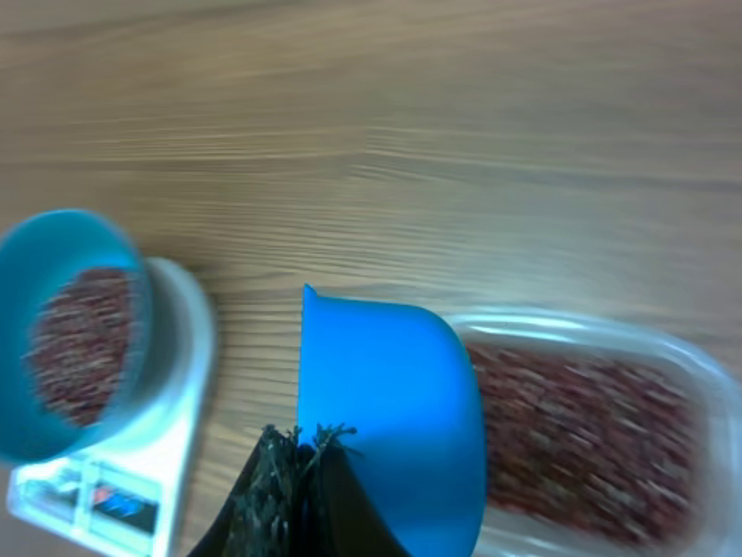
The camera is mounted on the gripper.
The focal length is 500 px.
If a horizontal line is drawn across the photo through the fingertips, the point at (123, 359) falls above it.
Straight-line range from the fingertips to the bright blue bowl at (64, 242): 340 mm.
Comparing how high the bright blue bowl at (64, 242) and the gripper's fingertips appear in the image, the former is higher.
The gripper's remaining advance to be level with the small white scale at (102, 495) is 200 mm.
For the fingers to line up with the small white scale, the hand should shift 160 mm left.
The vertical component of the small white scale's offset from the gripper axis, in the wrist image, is 236 mm down.
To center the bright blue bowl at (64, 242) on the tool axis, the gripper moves 187 mm left and 61 mm down.
